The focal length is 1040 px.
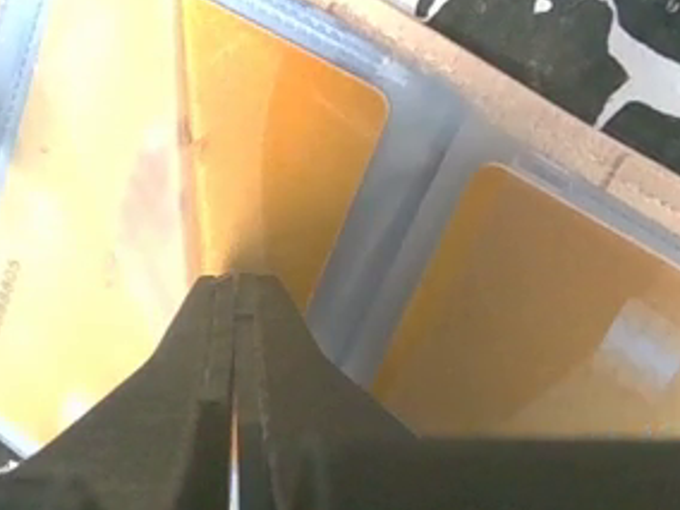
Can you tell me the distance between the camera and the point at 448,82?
0.435 feet

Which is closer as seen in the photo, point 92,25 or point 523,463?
point 523,463

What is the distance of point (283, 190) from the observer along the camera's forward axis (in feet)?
0.476

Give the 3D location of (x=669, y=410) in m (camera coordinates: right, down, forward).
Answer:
(0.038, 0.018, 0.126)

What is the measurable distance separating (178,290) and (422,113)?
4.8cm

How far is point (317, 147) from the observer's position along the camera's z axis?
0.142 meters

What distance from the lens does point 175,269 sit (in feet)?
0.513

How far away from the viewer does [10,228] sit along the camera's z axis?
0.171m

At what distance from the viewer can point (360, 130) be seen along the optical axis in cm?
13.9

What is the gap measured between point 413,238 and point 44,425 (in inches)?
3.10

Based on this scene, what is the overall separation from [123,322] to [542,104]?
74 mm

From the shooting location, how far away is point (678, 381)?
12.4cm

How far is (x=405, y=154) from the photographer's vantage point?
0.138 m

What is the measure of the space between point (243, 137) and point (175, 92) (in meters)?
0.013

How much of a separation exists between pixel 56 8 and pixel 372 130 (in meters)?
0.057

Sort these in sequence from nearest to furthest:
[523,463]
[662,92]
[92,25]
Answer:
[523,463]
[662,92]
[92,25]

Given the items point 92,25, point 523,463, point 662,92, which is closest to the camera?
point 523,463

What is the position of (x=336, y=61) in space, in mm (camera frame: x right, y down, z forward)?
(-1, -26, 138)

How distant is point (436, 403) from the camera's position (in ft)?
0.458

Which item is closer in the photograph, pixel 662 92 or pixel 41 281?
pixel 662 92

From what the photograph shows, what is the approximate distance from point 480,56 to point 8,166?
0.270 ft

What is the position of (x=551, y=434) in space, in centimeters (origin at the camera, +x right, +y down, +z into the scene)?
(2.5, 2.2, 13.2)

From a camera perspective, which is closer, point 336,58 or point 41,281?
point 336,58
